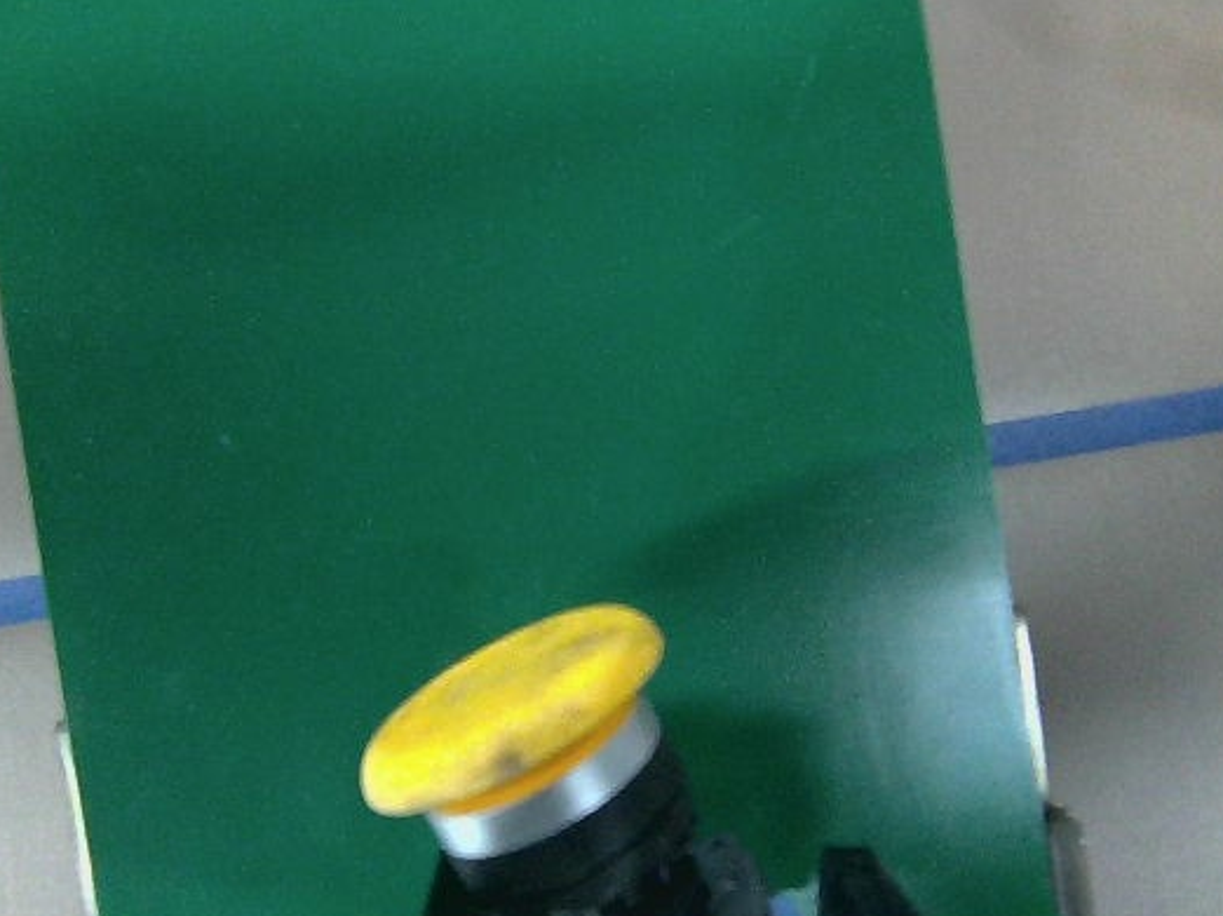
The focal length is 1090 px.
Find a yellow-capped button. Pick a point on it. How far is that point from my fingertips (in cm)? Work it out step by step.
Where the fingertips would meet: at (669, 895), depth ≈ 16.0 cm
Yellow-capped button: at (529, 705), depth ≈ 13.3 cm
Ahead = object depth − fingertip depth = 13.3 − 16.0 = -2.7 cm
Right of the fingertips ≈ -1.9 cm
Down from the fingertips ≈ -3.3 cm
Straight-line distance = √(ahead² + right² + down²) = √((-2.7)² + (-1.9)² + (-3.3)²) = 4.7 cm
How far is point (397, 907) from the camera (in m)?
0.169
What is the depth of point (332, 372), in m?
0.168
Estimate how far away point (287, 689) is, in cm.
16.8
